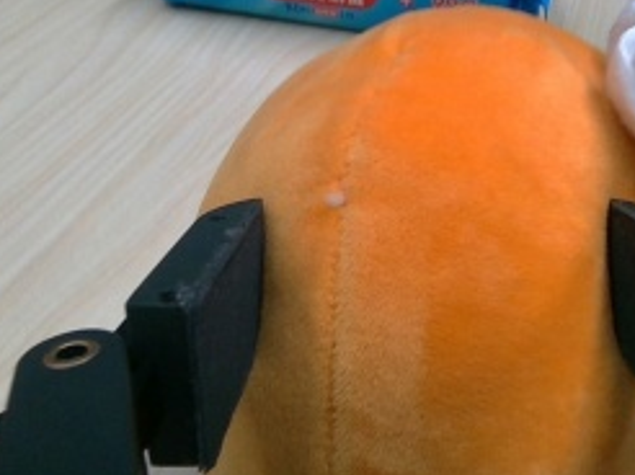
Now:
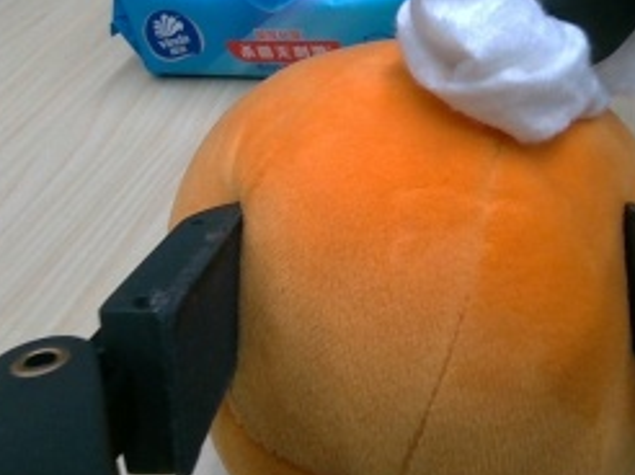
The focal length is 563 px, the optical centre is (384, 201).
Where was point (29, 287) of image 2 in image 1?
[23, 197]
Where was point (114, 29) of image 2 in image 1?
out of view
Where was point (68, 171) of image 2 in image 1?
[69, 85]
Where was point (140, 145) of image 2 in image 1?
[151, 69]
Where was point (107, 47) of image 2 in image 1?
out of view
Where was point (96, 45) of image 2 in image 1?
out of view
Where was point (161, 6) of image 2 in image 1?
out of view
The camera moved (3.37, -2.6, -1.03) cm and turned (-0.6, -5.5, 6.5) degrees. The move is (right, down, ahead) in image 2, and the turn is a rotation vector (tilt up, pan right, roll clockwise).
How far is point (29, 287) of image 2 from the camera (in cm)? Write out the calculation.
Match in image 1: (23, 197)
Lens distortion: small
Without the rotation = (23, 197) rotated by (0.6, 5.5, -6.5) degrees = (96, 227)
Disparity in x = 96 - 29 = 67 px
Pixels from centre = 96 - 384 = -288 px
Depth = (focal length * move right - pixels from centre * move ahead) / disparity = (563 * 3.37 - (-288) * (-1.03)) / 67 = (1897.31 - 296.64) / 67 = 1600.67 / 67 = 23.9 cm
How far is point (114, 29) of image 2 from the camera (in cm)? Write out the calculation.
Match in image 1: out of view, so can't triangulate
Depth by eye ~ 30.9 cm
